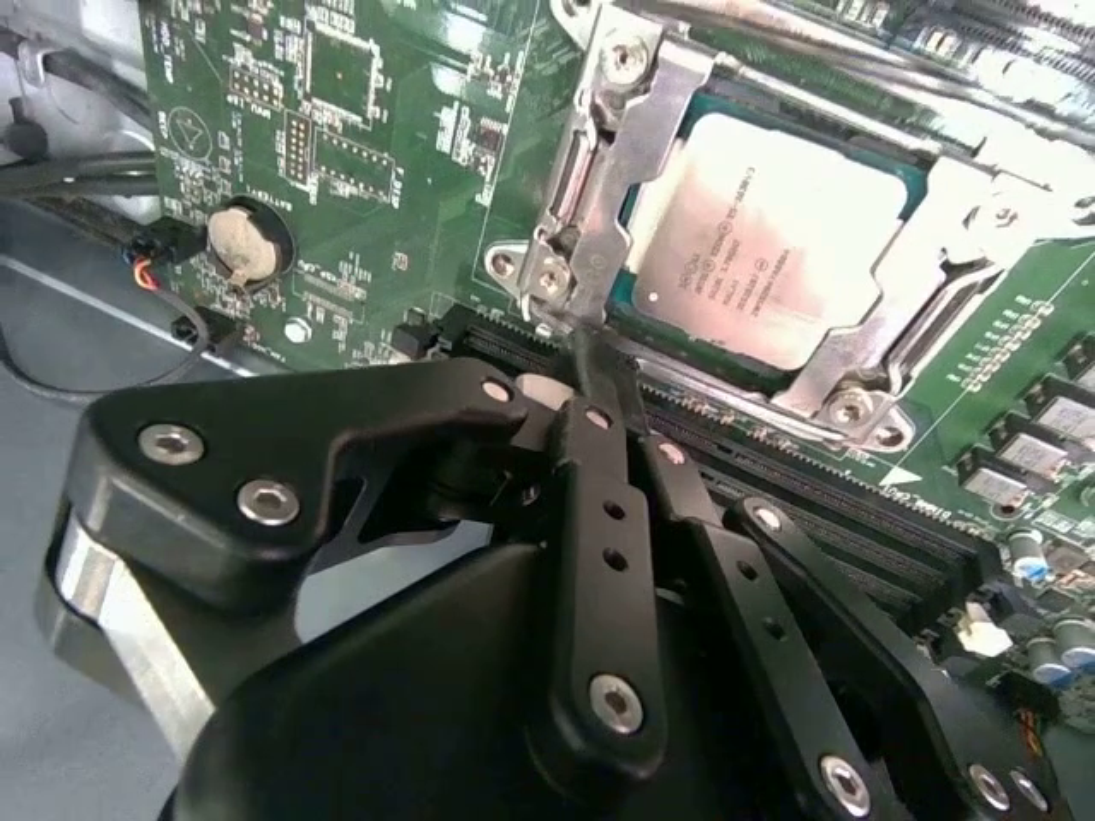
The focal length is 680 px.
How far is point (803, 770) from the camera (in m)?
0.07
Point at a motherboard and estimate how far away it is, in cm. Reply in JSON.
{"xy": [361, 139], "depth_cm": 15.1}
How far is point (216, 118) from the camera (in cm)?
16.1
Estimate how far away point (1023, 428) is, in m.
0.14
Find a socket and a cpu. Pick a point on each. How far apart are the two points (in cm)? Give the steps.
Socket: at (637, 187), depth ≈ 13.0 cm
Cpu: at (767, 236), depth ≈ 12.6 cm
Difference in the image plane ≈ 2.6 cm
Depth difference = 13.0 − 12.6 = 0.4 cm
Total distance = √(difference in the image plane² + depth difference²) = √(2.6² + 0.4²) = 2.6 cm
